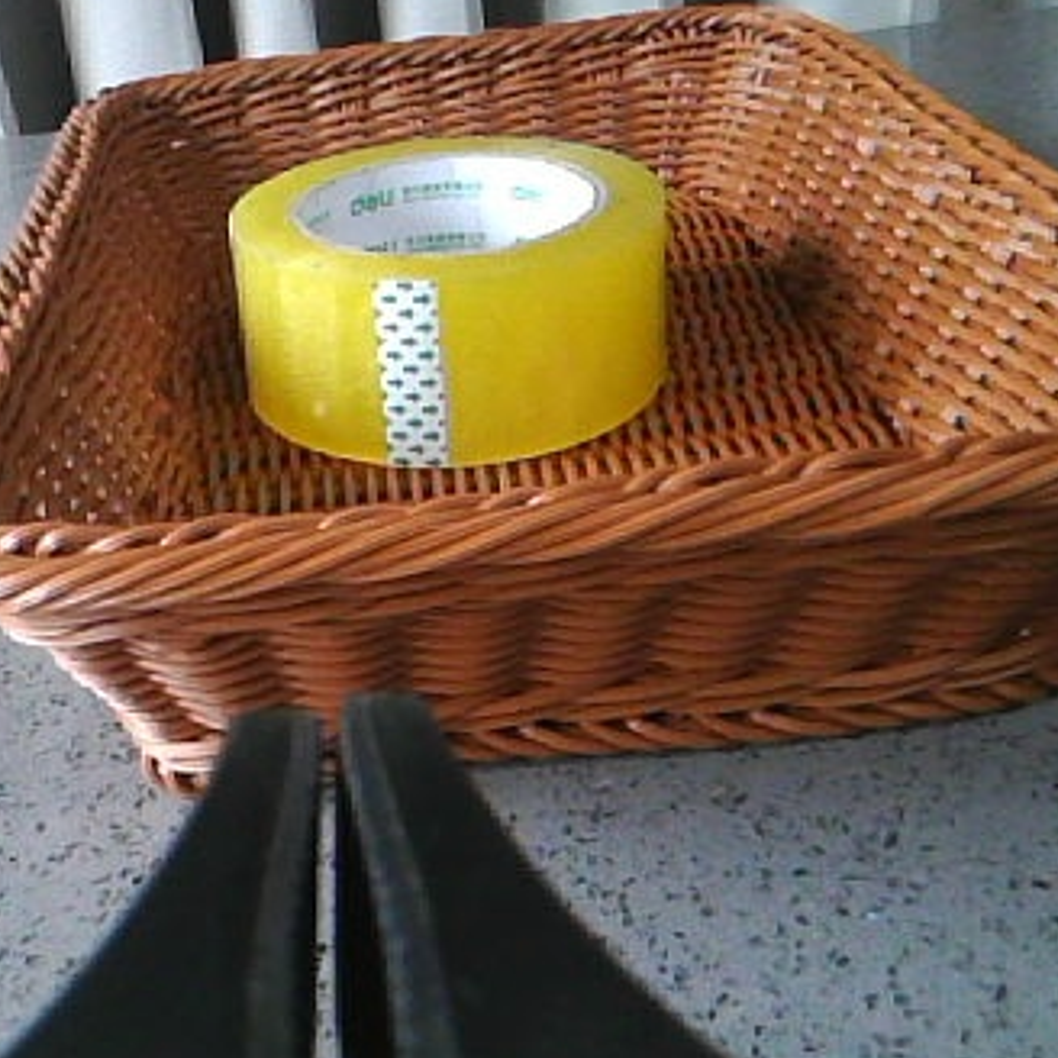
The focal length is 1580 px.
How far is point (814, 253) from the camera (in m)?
0.450
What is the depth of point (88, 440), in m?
0.350
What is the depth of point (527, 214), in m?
0.432
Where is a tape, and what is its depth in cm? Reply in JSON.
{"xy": [449, 298], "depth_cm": 36.2}
